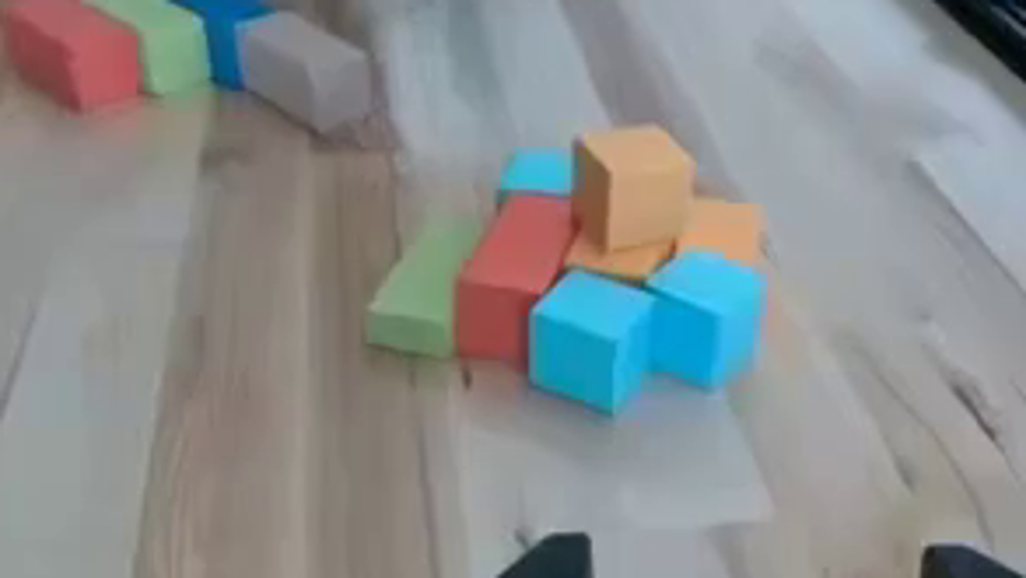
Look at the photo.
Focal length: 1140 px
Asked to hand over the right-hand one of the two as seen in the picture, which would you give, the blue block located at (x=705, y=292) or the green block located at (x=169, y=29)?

the blue block

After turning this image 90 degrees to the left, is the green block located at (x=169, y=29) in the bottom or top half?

bottom

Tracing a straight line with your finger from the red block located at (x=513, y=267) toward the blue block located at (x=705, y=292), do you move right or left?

right

